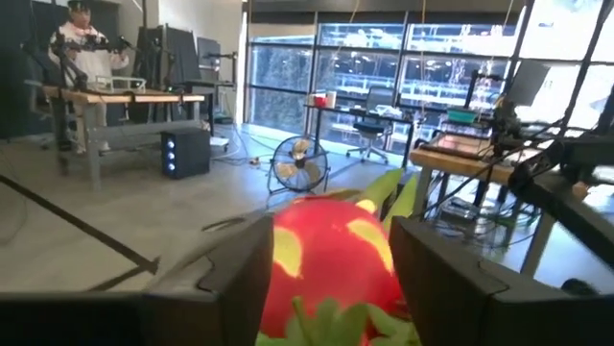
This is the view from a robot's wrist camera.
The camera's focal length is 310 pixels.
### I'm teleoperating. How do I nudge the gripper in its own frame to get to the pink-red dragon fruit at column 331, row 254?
0.0 inches to the left, 0.8 inches down, 0.6 inches forward

